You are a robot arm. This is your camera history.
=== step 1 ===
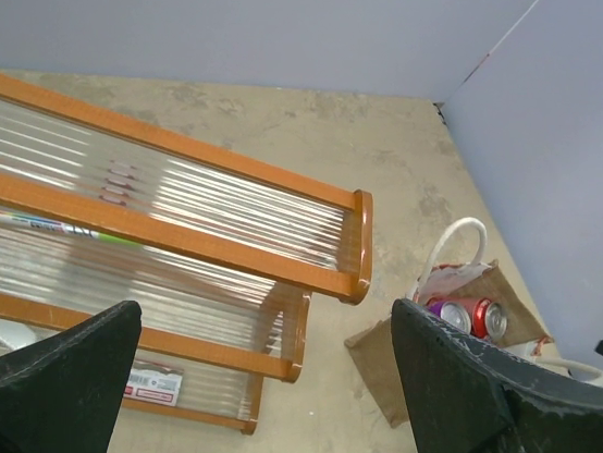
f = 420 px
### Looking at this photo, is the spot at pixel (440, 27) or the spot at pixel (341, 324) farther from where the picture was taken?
the spot at pixel (440, 27)

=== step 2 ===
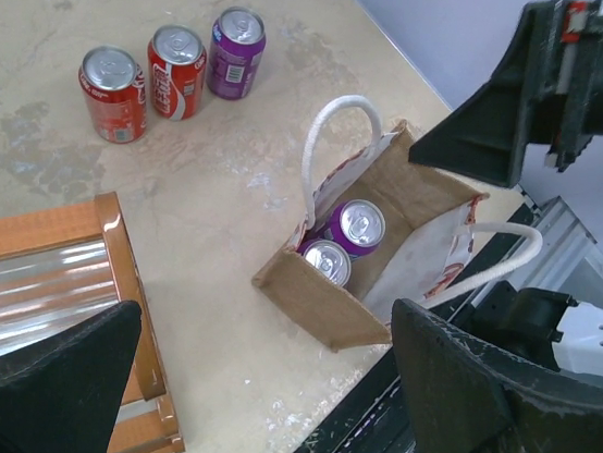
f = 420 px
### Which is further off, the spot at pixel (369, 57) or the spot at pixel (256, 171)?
That would be the spot at pixel (369, 57).

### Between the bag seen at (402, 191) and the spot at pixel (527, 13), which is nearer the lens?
It's the spot at pixel (527, 13).

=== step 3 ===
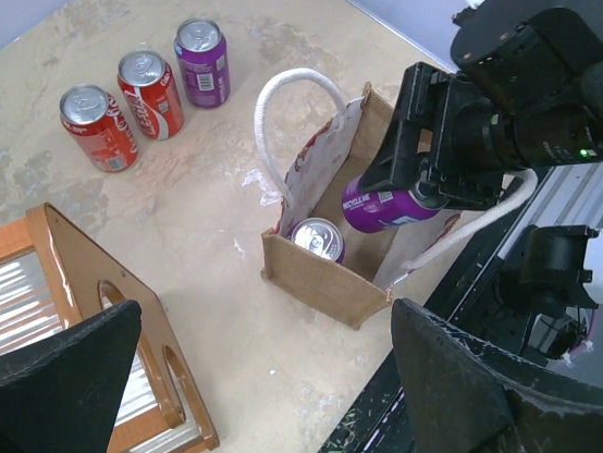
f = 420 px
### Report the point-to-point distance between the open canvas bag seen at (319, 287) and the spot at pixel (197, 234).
7.4 inches

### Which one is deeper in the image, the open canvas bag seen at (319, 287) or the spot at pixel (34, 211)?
The open canvas bag seen at (319, 287), I'd say.

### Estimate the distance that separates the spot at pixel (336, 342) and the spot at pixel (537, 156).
The distance is about 12.8 inches.

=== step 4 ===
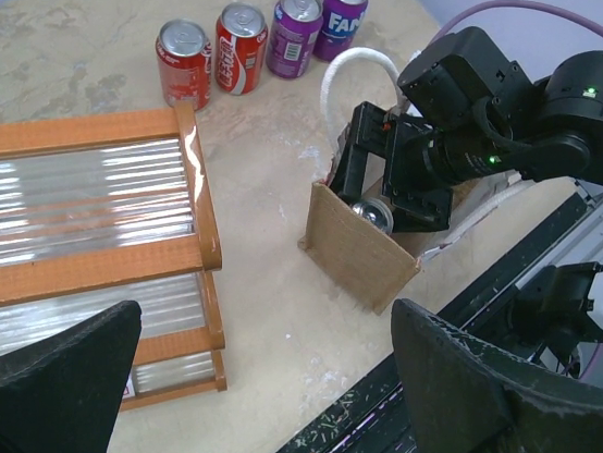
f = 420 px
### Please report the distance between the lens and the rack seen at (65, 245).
Its depth is about 9.0 inches.

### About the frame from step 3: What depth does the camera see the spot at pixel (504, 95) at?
I'd say 9.8 inches.

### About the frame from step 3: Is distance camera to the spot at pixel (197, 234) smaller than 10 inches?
Nope.

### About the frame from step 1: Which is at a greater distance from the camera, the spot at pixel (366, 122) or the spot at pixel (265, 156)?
The spot at pixel (366, 122), it's more distant.

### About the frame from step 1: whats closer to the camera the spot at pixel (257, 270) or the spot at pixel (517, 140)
The spot at pixel (257, 270).

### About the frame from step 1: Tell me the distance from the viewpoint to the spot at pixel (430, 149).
Depth: 37.6 inches.

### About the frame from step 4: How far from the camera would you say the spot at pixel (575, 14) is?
Close to 22.2 inches.

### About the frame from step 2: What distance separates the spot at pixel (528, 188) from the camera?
It's 29.3 inches away.

